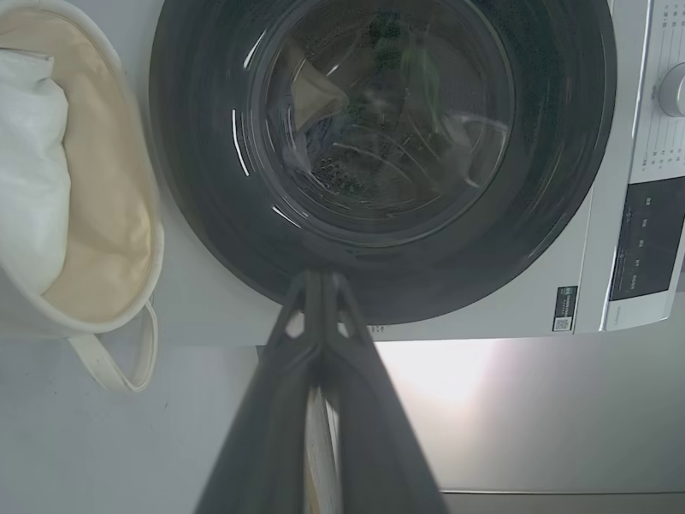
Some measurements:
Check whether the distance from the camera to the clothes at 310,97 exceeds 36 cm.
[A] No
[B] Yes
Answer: [B]
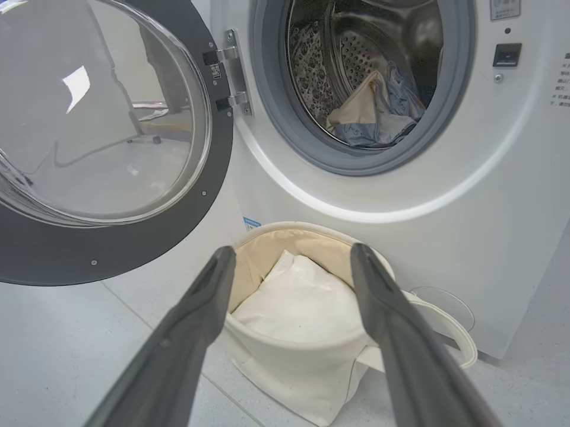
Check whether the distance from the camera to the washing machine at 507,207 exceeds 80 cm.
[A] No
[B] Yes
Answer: [A]
